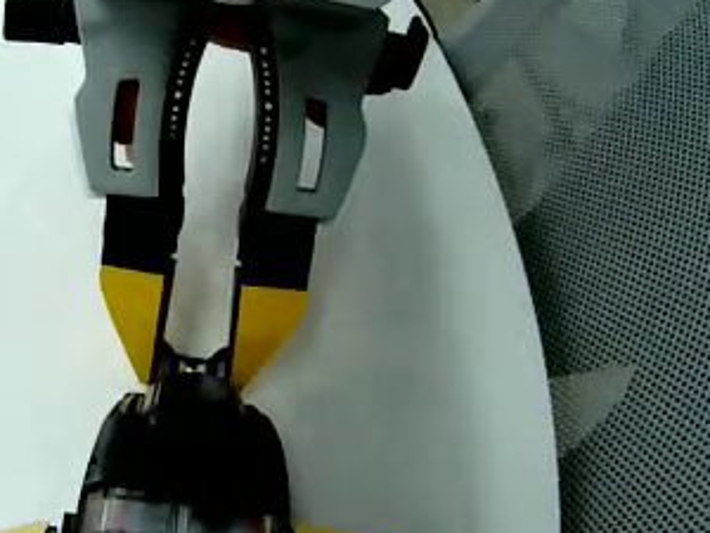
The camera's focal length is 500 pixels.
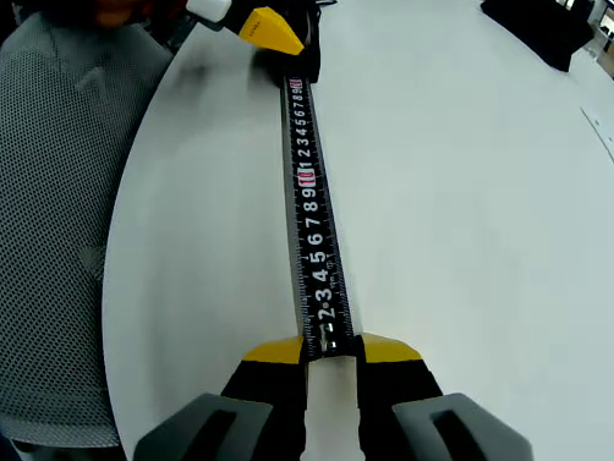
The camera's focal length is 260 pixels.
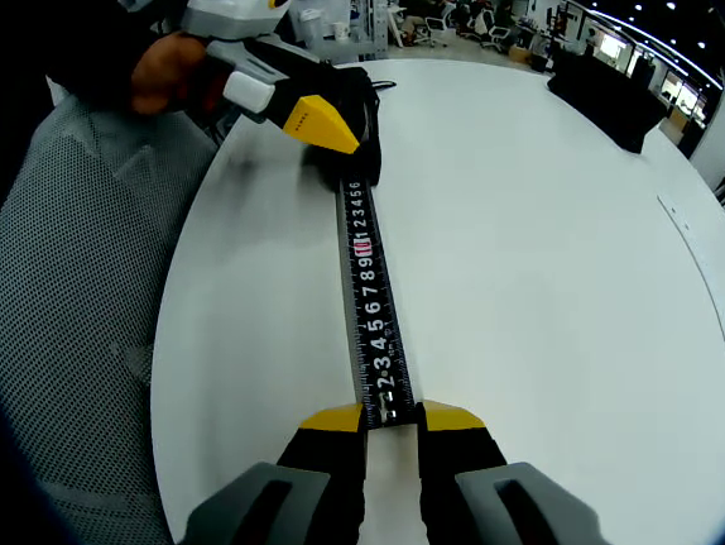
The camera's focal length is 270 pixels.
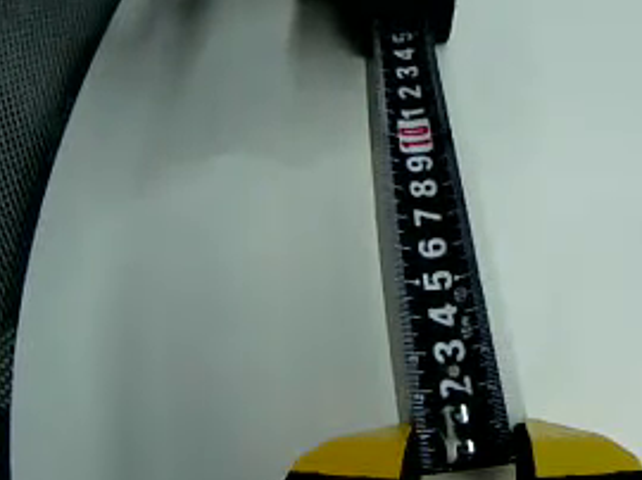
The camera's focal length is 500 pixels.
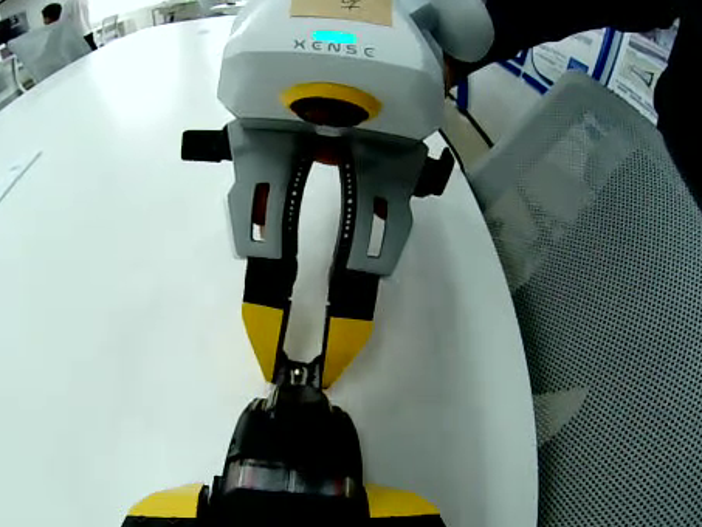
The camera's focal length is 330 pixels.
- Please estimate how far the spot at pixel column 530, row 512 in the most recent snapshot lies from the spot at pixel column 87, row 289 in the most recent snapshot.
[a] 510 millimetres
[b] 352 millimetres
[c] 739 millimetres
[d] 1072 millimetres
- [b]
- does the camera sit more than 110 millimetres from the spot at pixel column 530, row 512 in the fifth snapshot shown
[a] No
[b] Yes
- [b]
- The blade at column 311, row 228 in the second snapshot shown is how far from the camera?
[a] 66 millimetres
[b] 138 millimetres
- [b]
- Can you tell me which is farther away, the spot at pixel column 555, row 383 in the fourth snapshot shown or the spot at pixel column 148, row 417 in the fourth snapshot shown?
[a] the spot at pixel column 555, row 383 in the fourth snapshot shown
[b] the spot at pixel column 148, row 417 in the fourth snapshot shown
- [b]
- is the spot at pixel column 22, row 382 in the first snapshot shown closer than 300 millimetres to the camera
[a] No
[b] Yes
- [b]
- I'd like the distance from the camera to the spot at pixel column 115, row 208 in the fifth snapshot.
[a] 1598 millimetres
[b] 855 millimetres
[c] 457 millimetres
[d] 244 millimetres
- [d]
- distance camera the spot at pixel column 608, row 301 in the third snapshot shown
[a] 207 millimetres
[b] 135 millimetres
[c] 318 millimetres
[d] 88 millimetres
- [b]
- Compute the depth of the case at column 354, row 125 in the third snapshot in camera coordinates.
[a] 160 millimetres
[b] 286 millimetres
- [a]
